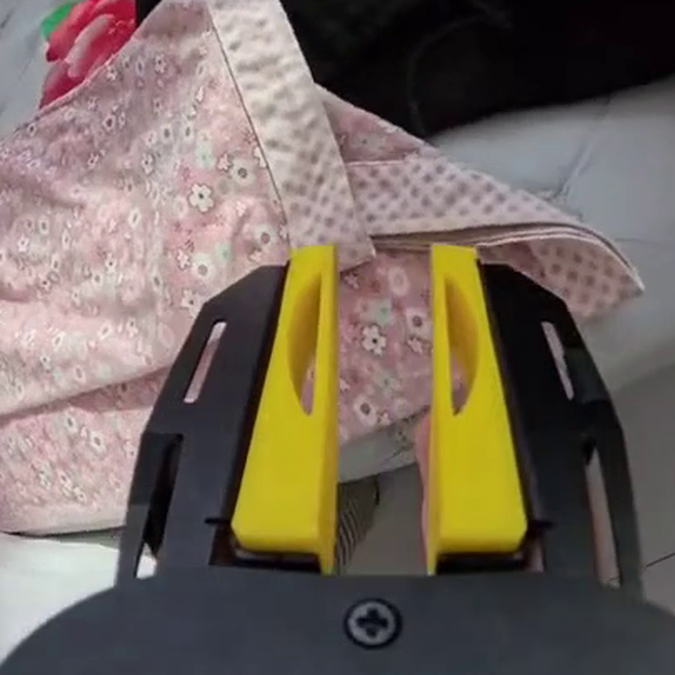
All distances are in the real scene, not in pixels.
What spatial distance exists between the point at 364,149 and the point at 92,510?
0.295 meters

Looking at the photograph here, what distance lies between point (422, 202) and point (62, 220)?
0.245 m

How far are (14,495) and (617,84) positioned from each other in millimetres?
484

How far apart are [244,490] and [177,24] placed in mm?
265

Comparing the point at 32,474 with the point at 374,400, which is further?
the point at 32,474

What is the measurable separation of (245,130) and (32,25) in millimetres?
344

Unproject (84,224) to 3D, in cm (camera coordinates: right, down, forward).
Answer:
(-17.2, -7.1, 28.2)

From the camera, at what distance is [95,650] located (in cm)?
4.7

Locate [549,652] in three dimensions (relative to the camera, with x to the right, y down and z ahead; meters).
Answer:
(0.024, 0.037, 0.045)

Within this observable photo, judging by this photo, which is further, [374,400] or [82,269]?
[82,269]

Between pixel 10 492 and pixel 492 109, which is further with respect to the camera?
pixel 10 492

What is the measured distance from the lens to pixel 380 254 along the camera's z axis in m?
0.213

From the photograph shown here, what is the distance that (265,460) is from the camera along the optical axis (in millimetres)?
74

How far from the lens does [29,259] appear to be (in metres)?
0.296

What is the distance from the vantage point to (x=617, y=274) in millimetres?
176

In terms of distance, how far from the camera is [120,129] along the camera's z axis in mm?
271

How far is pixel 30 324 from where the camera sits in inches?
11.58

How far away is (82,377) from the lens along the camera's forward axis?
11.01 inches

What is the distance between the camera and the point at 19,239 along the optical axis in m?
0.299

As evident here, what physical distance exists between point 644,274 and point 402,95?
5.79 inches

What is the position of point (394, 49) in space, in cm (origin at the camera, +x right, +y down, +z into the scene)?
(2.8, -14.5, 20.6)
